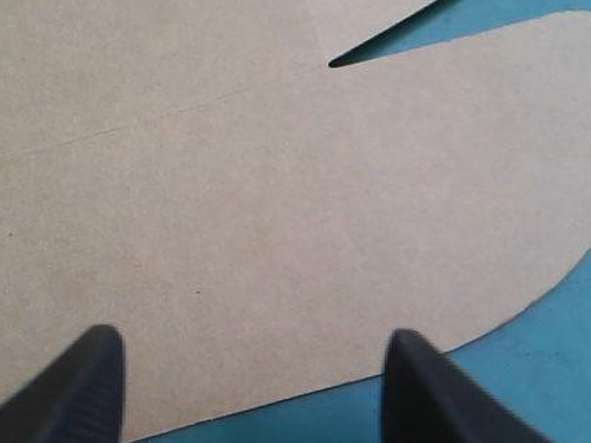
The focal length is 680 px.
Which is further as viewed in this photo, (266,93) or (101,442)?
(266,93)

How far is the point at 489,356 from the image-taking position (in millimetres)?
207

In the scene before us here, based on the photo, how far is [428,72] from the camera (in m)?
0.23

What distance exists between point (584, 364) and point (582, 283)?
0.02 meters

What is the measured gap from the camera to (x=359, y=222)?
0.715 feet

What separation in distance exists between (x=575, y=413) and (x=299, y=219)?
0.313 feet

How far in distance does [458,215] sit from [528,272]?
26mm

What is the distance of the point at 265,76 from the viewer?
233 mm

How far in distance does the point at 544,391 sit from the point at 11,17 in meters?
0.22

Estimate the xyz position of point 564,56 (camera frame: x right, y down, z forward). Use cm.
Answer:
(8.9, -5.5, 23.4)

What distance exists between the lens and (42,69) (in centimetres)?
23.5

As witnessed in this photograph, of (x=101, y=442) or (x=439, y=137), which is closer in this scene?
(x=101, y=442)

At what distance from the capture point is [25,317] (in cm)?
21.0

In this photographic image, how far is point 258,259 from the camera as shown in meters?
0.21

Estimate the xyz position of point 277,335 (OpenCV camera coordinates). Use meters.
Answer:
(-0.006, 0.034, 0.208)

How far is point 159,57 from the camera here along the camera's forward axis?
236 mm

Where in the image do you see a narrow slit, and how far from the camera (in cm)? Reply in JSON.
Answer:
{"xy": [399, 35], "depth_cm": 23.9}
